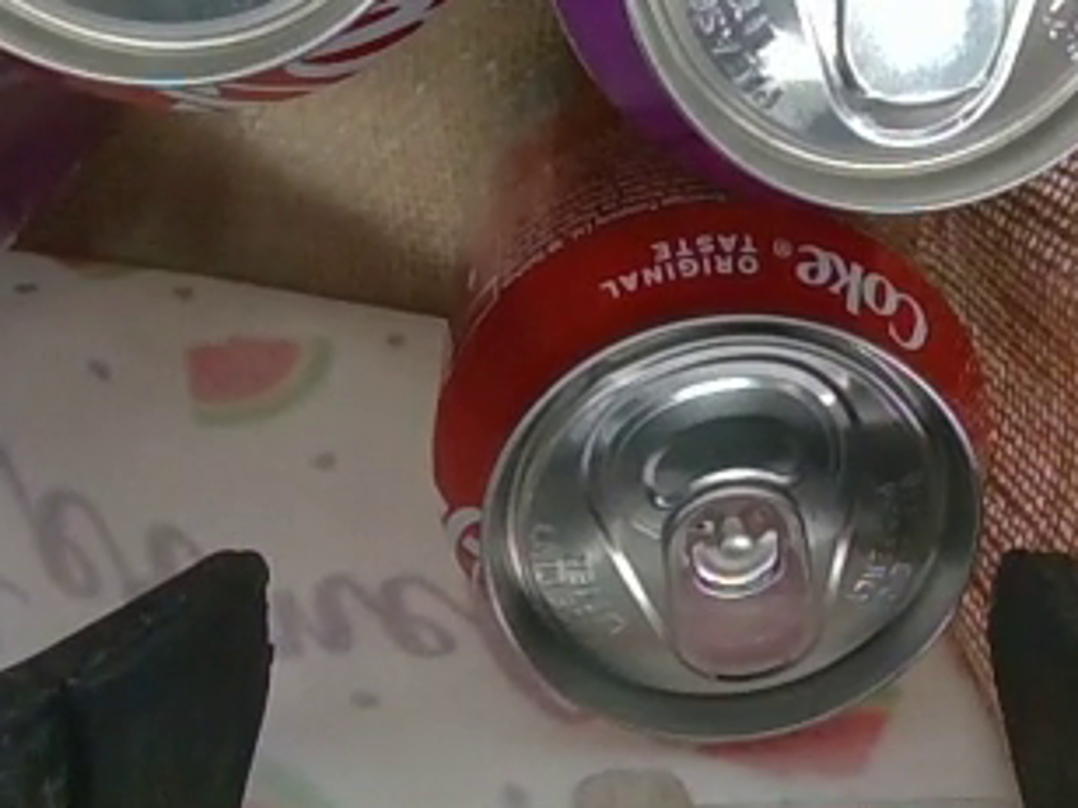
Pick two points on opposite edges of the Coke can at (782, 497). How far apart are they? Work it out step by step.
Real size ≈ 6.0 cm
Edge pixels: (452, 350), (963, 578)
Size in pixels = √((963 - 452)² + (578 - 350)²) = 560 px
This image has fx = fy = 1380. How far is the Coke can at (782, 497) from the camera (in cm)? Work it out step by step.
Distance from the camera = focal length · real size / size in pixels = 1380 · 6.0 / 560 = 14.8 cm
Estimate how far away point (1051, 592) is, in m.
0.130
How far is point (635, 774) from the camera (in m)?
0.153
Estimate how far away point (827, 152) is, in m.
0.124
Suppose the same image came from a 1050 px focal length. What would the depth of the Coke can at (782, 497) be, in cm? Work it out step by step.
Distance from the camera = focal length · real size / size in pixels = 1050 · 6.0 / 560 = 11.2 cm
